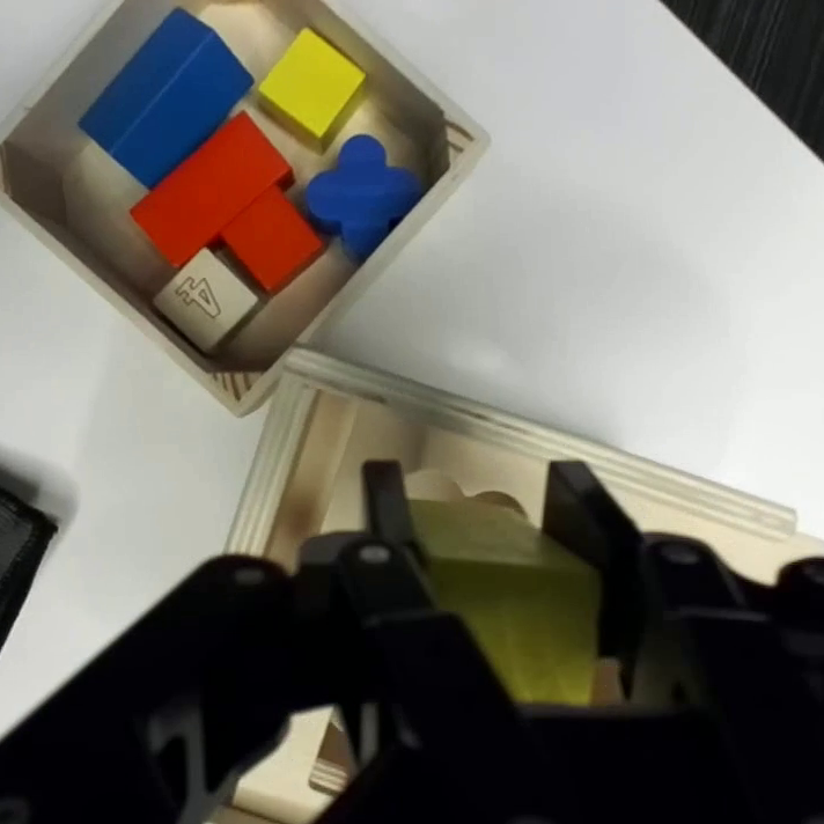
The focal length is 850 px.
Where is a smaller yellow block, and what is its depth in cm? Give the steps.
Pixel: (313, 82)
Edges: (287, 122), (339, 52)
Apparent size = √((339 − 287)² + (122 − 52)²) = 87 px
Real size ≈ 3.3 cm
Distance = focal length × real size / apparent size = 850 × 3.3 / 87 = 32.2 cm
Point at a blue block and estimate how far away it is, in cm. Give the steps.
Pixel: (157, 111)
Edges: (126, 63), (210, 135)
Apparent size = √((210 − 126)² + (135 − 63)²) = 111 px
Real size ≈ 4.1 cm
Distance = focal length × real size / apparent size = 850 × 4.1 / 111 = 31.4 cm
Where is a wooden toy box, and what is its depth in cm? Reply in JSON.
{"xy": [45, 171], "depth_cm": 34.2}
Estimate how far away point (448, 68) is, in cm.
35.6
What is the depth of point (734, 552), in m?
0.23
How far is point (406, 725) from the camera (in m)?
0.09
